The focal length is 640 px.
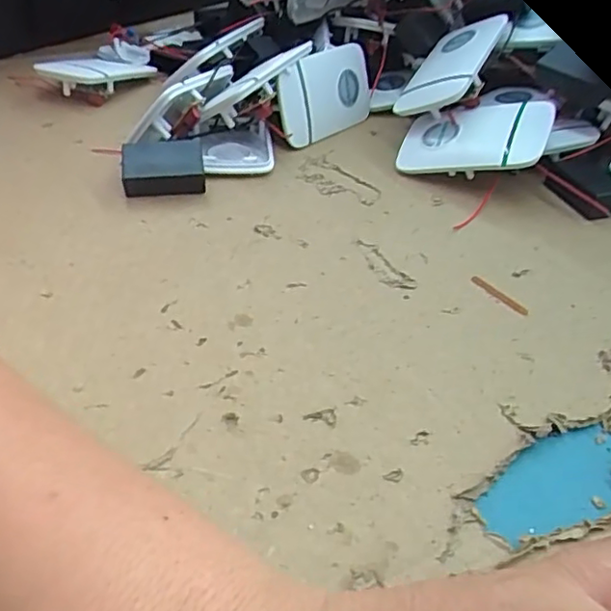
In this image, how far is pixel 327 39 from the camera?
48.9 centimetres

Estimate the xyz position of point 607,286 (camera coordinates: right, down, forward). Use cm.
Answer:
(15.7, -1.0, 33.2)

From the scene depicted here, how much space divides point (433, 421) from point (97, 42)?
510mm

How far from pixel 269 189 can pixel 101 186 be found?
106mm

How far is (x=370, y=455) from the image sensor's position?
0.242m

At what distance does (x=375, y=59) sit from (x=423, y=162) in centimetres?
11.6

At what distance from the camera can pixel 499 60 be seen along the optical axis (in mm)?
440

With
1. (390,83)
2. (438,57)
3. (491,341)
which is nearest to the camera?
(491,341)

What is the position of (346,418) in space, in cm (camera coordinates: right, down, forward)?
(1.7, 4.6, 25.7)

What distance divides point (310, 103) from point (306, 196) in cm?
9.4

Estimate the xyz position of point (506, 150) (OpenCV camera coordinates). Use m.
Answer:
(0.119, -0.091, 0.376)

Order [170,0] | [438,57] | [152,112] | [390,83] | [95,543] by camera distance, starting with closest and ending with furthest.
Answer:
[95,543], [152,112], [438,57], [390,83], [170,0]

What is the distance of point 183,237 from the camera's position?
359mm

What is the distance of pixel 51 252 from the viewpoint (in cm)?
33.8

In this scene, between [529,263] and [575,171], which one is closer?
[529,263]

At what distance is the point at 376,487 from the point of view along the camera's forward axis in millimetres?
233

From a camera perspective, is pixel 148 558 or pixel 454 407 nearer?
pixel 148 558

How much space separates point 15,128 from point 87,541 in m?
0.410

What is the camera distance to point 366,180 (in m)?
0.415

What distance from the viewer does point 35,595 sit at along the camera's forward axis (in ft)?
0.400

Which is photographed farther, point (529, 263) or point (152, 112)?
point (152, 112)

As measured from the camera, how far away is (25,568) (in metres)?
0.125

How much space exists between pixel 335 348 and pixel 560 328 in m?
0.111
